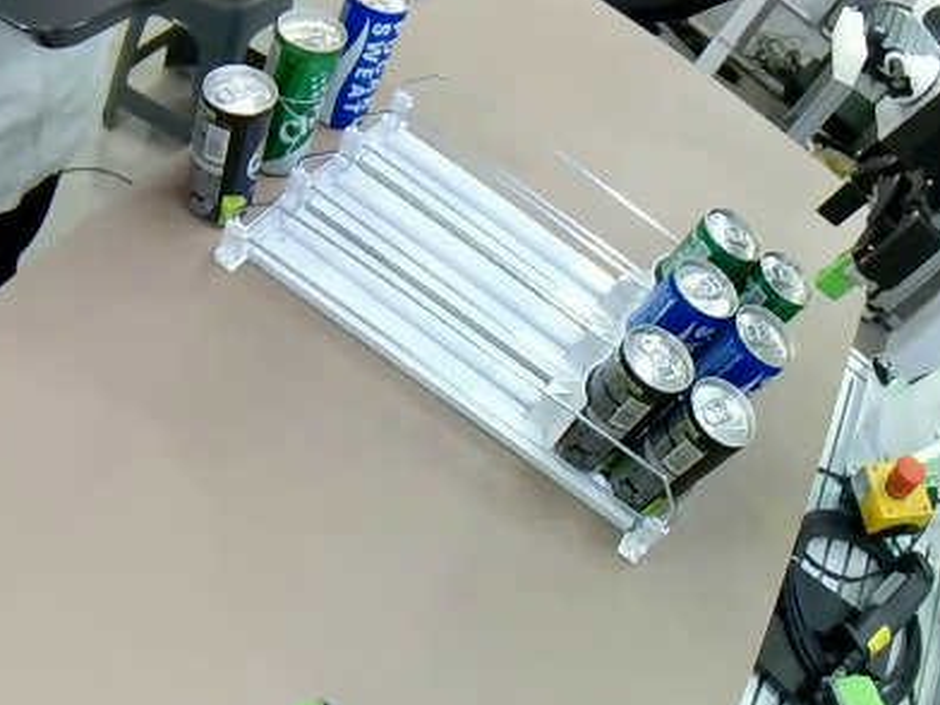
[INFO] the Pepsi can at 694,300 aperture needed: 5.2 centimetres.
[INFO] the Pepsi can at 694,300 camera range: 56.8 centimetres.
